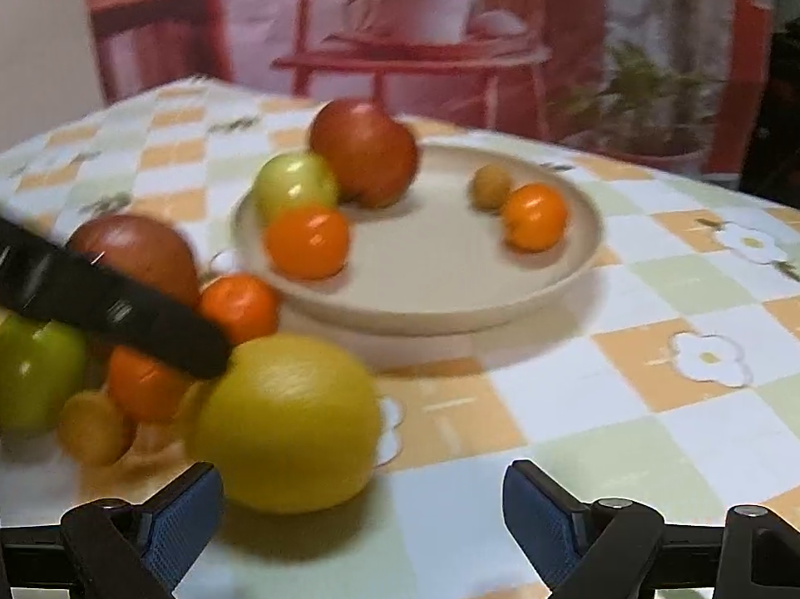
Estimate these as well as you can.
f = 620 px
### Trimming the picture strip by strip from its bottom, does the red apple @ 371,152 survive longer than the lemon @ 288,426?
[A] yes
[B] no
[A] yes

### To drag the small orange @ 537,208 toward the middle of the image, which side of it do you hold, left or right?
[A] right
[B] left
[B] left

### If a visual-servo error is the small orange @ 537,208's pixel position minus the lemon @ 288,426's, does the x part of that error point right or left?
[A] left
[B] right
[B] right

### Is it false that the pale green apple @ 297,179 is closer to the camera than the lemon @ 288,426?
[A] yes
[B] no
[A] yes

